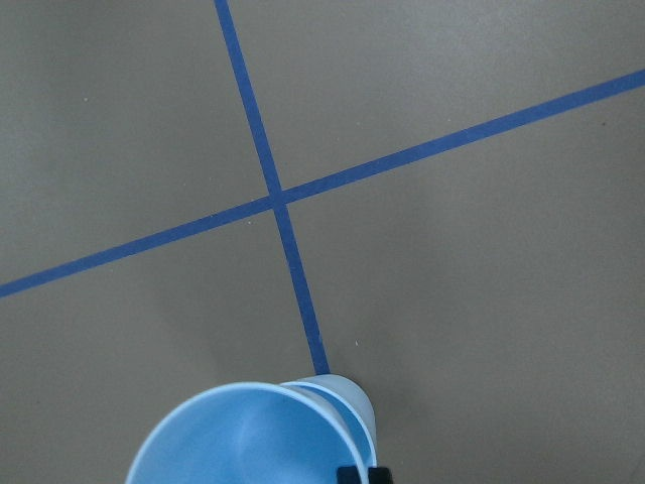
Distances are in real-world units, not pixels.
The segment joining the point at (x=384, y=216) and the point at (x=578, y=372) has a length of 6.1 inches.
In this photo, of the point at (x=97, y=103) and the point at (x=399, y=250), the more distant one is the point at (x=97, y=103).
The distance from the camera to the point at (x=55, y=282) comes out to 14.4 inches.
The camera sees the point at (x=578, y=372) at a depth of 11.1 inches.
